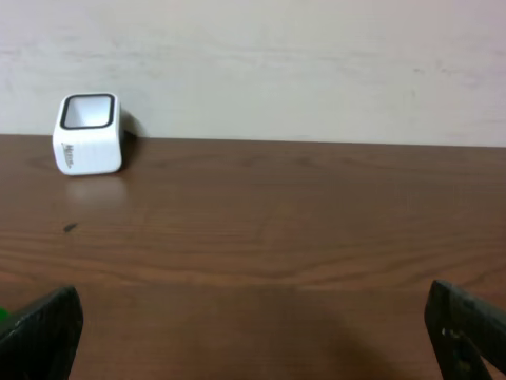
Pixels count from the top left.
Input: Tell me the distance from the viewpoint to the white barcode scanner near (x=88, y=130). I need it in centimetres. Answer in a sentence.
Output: I'd estimate 47.0 cm.
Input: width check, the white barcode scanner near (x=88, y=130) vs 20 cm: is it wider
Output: No.
